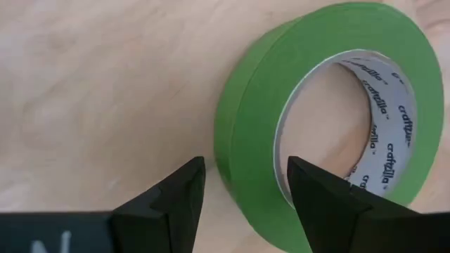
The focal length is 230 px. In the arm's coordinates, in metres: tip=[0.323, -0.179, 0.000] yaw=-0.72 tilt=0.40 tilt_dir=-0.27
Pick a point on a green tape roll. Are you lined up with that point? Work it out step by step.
Green tape roll: pixel (358, 35)
Where the gripper would land: (247, 168)
Gap right in the picture ≈ 0.040 m
Gap up in the picture ≈ 0.059 m
Picture right, in the arm's axes = (cos(yaw), sin(yaw)) = (cos(-0.72), sin(-0.72)) = (0.752, -0.659)
Picture up, in the arm's axes = (-sin(yaw), cos(yaw)) = (0.659, 0.752)
Move = gap right * picture right + gap up * picture up = 0.040 * (0.752, -0.659) + 0.059 * (0.659, 0.752) = (0.069, 0.018) m
Goal = tip + move = (0.323, -0.179) + (0.069, 0.018) = (0.392, -0.161) m
Length of the move = sqrt(0.069^2 + 0.018^2) = 0.071 m
Lined up (within 0.02 m)? 0.071 >= 0.02, so no
